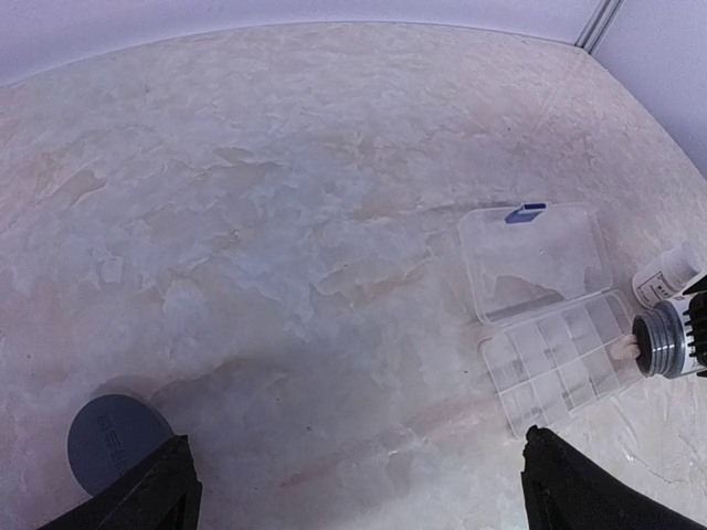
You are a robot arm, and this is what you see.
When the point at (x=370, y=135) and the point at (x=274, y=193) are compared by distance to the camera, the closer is the point at (x=274, y=193).
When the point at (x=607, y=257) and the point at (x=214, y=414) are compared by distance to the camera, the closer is the point at (x=214, y=414).
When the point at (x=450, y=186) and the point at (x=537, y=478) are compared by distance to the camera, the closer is the point at (x=537, y=478).
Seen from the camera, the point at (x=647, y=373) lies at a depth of 19.2 cm.
